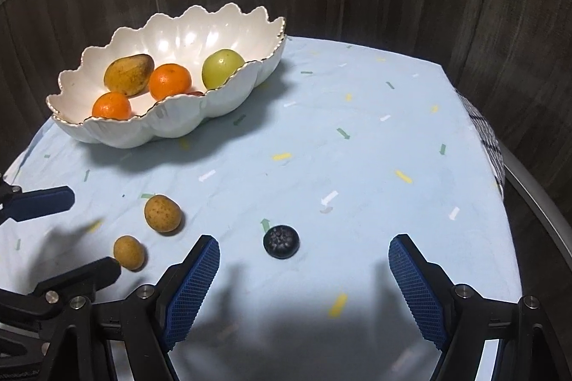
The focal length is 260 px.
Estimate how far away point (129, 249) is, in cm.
13.3
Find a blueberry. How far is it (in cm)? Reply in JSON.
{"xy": [281, 241], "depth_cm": 14.9}
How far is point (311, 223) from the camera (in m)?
0.17
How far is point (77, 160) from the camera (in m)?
0.20
